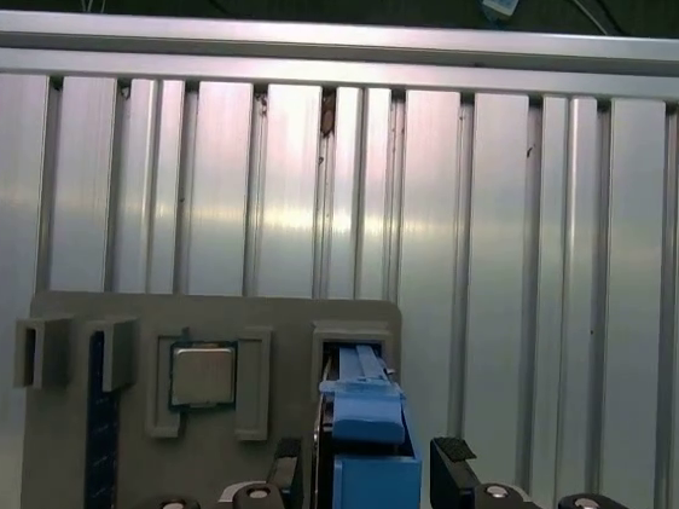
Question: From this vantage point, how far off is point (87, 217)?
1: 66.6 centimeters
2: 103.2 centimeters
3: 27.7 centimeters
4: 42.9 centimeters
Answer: 3: 27.7 centimeters

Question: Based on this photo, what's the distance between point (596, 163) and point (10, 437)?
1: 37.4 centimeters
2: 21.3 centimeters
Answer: 1: 37.4 centimeters

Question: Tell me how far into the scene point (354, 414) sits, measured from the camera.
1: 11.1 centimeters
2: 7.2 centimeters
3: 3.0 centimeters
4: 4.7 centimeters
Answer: 1: 11.1 centimeters

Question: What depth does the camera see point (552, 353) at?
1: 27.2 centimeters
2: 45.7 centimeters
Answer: 1: 27.2 centimeters

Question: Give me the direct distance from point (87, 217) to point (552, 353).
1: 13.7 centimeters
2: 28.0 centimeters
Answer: 2: 28.0 centimeters

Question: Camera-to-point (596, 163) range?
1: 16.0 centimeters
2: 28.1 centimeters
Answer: 2: 28.1 centimeters

